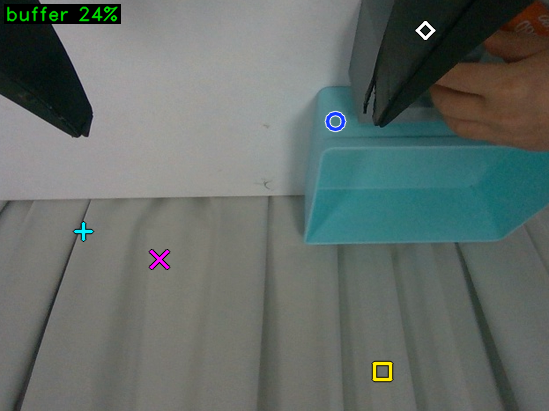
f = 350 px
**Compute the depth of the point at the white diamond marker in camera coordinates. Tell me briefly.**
I'd estimate 7.2 cm.

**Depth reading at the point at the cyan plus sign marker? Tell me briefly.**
The point at the cyan plus sign marker sits about 58.6 cm away.

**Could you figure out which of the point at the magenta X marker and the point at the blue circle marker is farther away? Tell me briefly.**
The point at the magenta X marker is deeper.

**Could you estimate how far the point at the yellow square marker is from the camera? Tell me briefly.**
Somewhere near 45.7 cm.

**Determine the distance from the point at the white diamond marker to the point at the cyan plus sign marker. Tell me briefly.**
Just about 62.9 cm.

